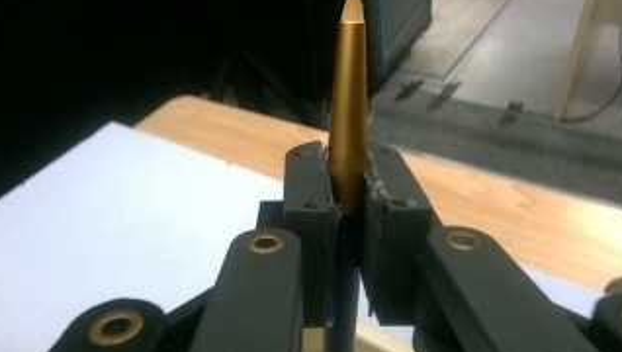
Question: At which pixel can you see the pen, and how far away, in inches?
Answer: (345,112), 3.9in

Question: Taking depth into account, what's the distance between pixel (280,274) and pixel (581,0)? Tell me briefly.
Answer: Roughly 98.7in.

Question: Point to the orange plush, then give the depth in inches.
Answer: I don't see the orange plush anywhere in the frame.

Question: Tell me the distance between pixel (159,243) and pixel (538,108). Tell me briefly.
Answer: Around 59.1in.

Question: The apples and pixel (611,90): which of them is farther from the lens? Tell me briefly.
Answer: The camera can't see the apples from here.

